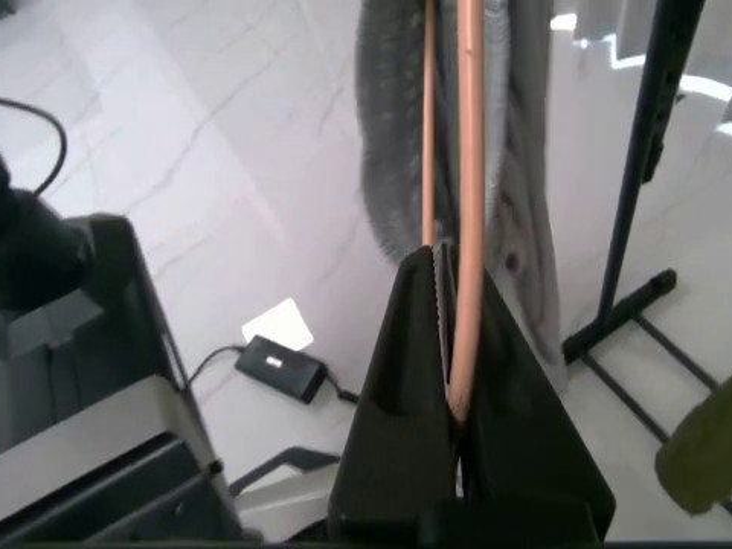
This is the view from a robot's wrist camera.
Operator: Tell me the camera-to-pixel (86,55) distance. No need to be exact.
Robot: 8 ft
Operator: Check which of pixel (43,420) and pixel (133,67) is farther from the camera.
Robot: pixel (133,67)
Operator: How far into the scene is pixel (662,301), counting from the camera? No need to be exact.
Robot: 3 ft
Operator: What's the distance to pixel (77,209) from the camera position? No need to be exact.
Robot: 6 ft
